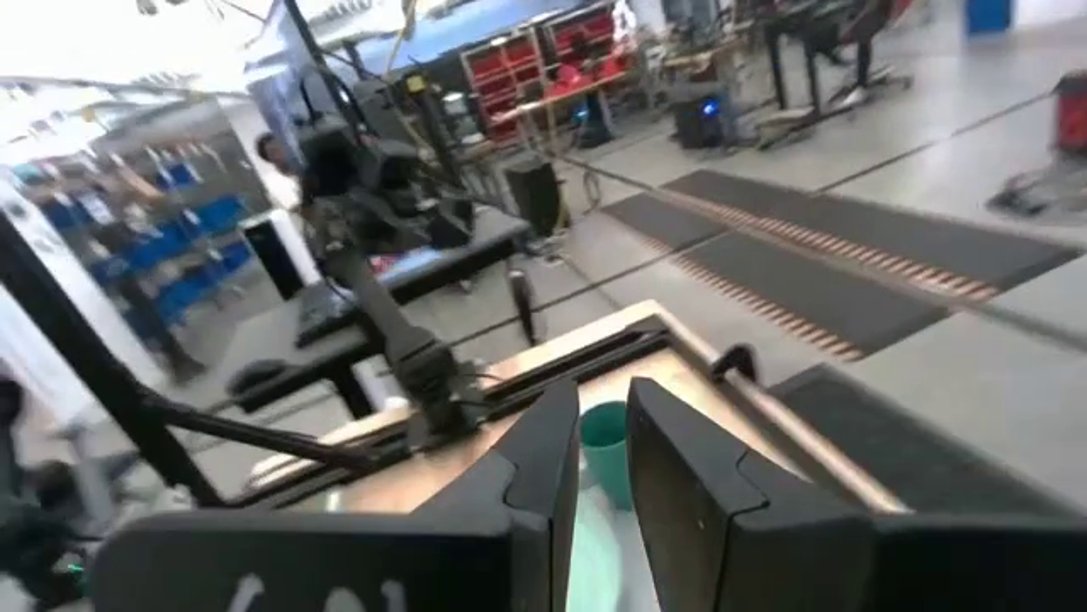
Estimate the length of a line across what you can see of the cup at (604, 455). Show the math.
Real size ≈ 10.1 cm
Endpoints: (601, 404), (608, 497)
Size in pixels = √((608 − 601)² + (497 − 404)²) = 93 px
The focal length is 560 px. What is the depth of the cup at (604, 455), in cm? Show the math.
Distance from the camera = focal length × real size / size in pixels = 560 × 10.1 / 93 = 60.8 cm
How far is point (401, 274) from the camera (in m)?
1.24
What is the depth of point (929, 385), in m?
1.97
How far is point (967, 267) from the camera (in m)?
2.53
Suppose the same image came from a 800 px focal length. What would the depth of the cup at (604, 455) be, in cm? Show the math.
Distance from the camera = focal length × real size / size in pixels = 800 × 10.1 / 93 = 86.9 cm
